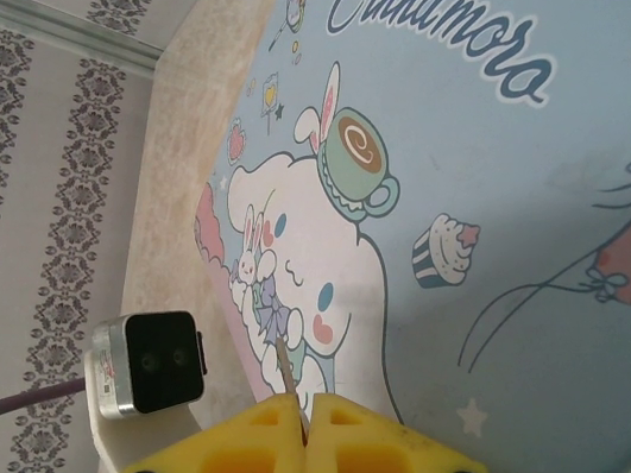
[request] Estimate the depth separation of the point at (121, 202) relative to the point at (245, 121). Round it. Reply in plain English.
[reply] Behind the point at (245, 121), at a greater camera distance, sits the point at (121, 202), by 22 inches.
[request] Estimate the depth separation of the point at (161, 317) relative to the point at (441, 63). Round it. Reply in plain English.
[reply] Behind the point at (441, 63), at a greater camera distance, sits the point at (161, 317), by 4 inches.
[request] Estimate the depth separation of the point at (55, 367) relative to the point at (497, 379). Round it. Reply in plain English.
[reply] Behind the point at (497, 379), at a greater camera distance, sits the point at (55, 367), by 23 inches.
